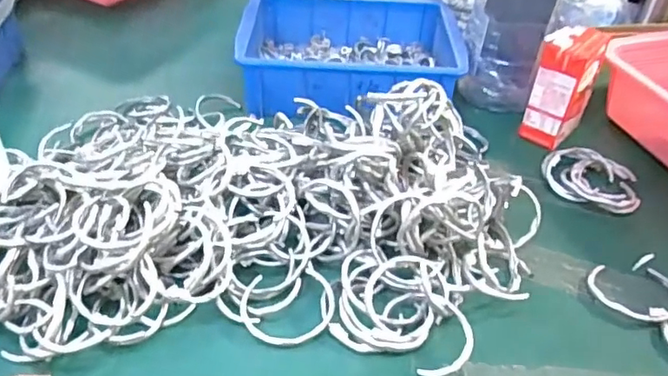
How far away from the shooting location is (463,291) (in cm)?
42.1

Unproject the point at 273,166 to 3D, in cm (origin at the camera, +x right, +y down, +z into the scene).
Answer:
(-4.8, -1.7, 43.2)

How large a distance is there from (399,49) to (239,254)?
1.210 ft

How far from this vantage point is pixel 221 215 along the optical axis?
1.342 feet

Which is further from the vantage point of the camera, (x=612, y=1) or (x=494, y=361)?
(x=612, y=1)

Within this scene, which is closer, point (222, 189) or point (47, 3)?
point (222, 189)

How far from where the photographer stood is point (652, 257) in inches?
18.30

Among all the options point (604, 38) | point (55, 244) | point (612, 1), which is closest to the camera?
point (55, 244)

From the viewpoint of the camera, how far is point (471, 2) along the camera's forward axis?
2.186 ft

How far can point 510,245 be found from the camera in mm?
453

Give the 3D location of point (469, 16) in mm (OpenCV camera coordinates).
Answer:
(165, -208, 663)

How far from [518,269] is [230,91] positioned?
38.3 centimetres

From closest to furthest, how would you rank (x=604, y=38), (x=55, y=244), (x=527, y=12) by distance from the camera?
1. (x=55, y=244)
2. (x=604, y=38)
3. (x=527, y=12)

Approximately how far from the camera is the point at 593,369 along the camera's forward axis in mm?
388

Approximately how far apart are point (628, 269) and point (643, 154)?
171 mm

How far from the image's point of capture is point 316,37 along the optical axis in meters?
0.692

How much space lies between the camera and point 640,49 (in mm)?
701

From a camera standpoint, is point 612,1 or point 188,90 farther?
point 612,1

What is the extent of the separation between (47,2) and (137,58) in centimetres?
20.8

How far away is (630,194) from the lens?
1.684ft

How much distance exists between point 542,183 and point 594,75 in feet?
0.412

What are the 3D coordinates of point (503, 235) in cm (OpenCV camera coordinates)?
(14.1, 4.0, 45.6)

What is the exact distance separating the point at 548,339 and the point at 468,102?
306 millimetres
